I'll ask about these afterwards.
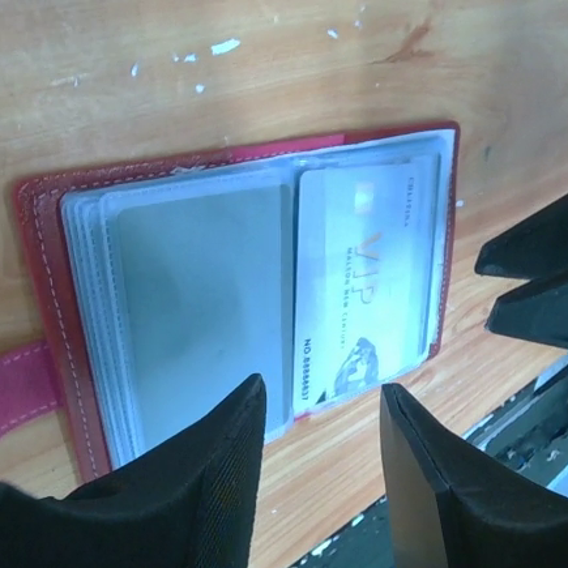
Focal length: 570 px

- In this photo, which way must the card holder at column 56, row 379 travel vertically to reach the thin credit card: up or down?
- Up.
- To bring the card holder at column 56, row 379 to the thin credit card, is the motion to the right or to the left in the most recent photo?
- Right.
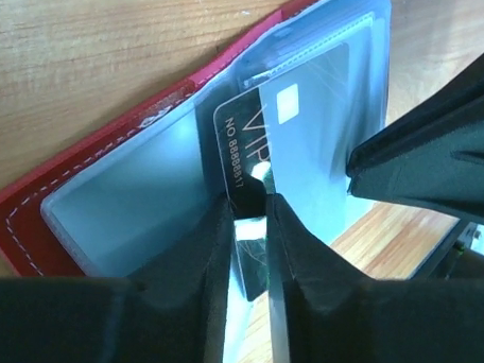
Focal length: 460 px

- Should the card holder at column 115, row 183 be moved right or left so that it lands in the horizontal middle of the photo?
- Right.
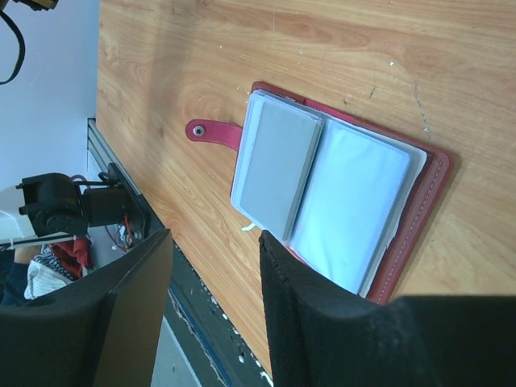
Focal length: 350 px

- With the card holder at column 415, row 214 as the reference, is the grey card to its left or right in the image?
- Left.
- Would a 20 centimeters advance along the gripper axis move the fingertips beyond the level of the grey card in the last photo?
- Yes.
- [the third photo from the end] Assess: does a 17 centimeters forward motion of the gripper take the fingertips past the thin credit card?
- Yes.
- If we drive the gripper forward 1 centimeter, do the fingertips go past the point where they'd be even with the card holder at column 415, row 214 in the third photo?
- No.
